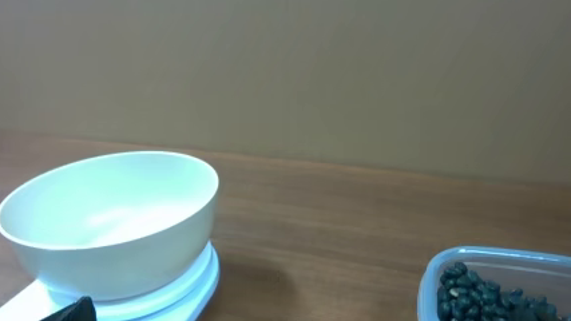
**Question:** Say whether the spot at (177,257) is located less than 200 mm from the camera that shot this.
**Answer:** no

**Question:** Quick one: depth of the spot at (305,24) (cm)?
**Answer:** Its depth is about 58.7 cm.

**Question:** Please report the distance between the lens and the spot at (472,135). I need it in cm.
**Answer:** Looks like 57.2 cm.

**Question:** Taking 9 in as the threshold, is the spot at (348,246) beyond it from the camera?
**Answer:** yes

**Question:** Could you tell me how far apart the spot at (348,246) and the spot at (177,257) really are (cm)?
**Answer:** Just about 19.4 cm.

